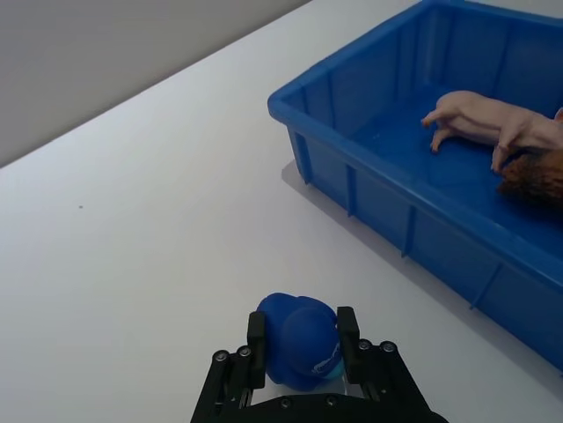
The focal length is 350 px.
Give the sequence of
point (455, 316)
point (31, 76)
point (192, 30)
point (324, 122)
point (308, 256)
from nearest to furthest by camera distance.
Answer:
point (455, 316) < point (308, 256) < point (324, 122) < point (31, 76) < point (192, 30)

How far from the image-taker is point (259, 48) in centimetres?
41.9

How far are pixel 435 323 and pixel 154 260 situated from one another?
186mm

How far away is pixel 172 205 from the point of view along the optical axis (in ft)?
0.91

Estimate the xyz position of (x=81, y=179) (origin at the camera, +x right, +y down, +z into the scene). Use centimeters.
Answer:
(-18.6, -2.5, 31.8)

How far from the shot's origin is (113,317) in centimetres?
22.3

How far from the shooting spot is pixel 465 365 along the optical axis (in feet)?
0.56

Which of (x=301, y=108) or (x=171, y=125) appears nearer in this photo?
(x=301, y=108)

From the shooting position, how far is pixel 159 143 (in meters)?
0.33

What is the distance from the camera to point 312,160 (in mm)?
238

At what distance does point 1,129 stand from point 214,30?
0.854 feet

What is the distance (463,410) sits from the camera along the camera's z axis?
160mm

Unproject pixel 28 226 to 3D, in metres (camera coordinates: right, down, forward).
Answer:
(-0.214, 0.017, 0.289)

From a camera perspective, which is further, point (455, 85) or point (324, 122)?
point (455, 85)

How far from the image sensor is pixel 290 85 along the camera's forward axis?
0.751 feet

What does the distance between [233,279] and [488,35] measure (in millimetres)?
250

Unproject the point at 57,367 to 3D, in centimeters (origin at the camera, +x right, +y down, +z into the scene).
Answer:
(-13.7, 9.7, 20.8)

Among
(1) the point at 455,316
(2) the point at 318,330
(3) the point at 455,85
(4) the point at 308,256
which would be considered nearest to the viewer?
(2) the point at 318,330

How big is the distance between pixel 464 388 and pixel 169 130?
1.030ft

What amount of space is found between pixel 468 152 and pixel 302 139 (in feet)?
0.41

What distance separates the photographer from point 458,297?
19.1cm

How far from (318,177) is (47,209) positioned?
23.8 centimetres

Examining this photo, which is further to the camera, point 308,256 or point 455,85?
point 455,85
